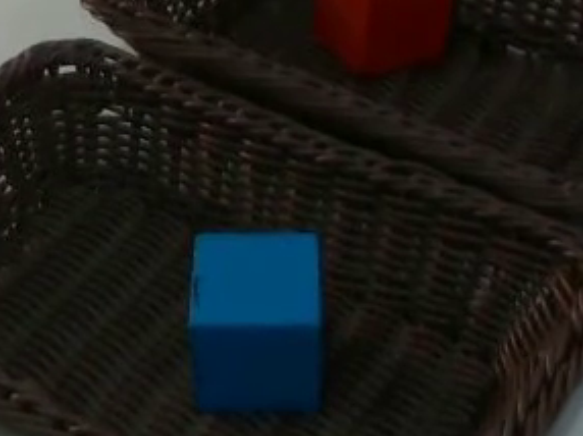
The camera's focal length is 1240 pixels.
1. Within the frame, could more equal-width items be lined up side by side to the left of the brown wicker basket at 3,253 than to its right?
No
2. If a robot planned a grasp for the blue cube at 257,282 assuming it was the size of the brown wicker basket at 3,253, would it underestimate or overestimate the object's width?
Overestimate
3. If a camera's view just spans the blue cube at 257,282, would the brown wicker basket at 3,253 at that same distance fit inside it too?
No
